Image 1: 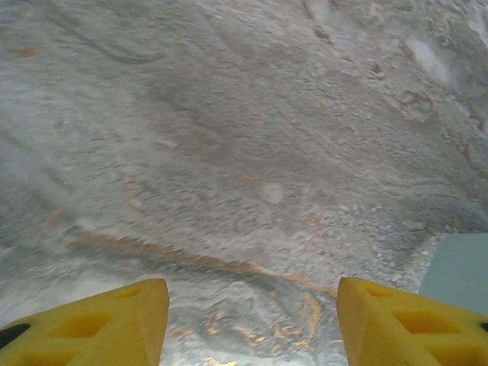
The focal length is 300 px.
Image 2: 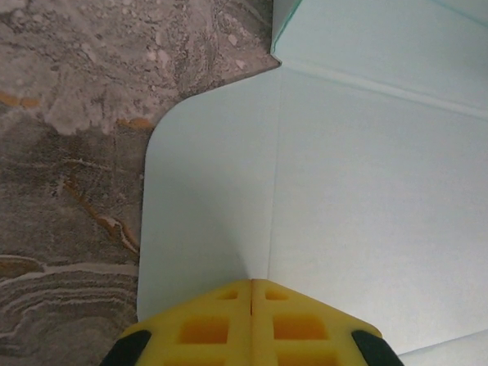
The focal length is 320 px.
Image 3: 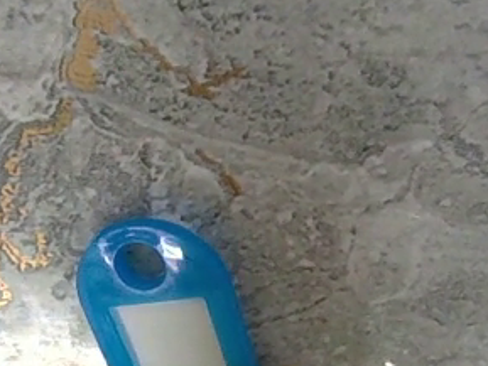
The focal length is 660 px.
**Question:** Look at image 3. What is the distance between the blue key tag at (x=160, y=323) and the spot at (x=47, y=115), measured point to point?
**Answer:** My estimate is 32 mm.

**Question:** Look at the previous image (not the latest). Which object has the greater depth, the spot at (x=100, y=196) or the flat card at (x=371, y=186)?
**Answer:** Looks like the flat card at (x=371, y=186).

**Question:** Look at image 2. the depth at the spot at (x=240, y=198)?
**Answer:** It's roughly 93 mm from the lens.

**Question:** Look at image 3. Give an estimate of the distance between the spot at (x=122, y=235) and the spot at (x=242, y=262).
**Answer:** About 17 mm apart.

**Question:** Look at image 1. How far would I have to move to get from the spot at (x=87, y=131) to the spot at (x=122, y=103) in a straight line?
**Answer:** approx 19 mm

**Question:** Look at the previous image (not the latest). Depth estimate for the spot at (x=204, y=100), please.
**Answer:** The spot at (x=204, y=100) sits about 87 mm away.

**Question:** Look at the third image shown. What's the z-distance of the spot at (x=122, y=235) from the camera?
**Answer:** 87 mm, roughly.

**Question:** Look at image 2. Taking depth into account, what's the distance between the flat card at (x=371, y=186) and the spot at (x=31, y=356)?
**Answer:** Close to 111 mm.

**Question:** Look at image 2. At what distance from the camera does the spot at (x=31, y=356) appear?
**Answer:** About 72 mm from the camera.

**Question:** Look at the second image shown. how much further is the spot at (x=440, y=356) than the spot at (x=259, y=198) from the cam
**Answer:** Roughly 48 mm farther from the camera.

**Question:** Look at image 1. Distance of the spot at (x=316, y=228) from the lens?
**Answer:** Looks like 149 mm.

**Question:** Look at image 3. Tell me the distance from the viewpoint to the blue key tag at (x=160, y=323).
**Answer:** It's 91 mm away.

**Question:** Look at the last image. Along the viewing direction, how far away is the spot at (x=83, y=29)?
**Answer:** 80 mm or so.

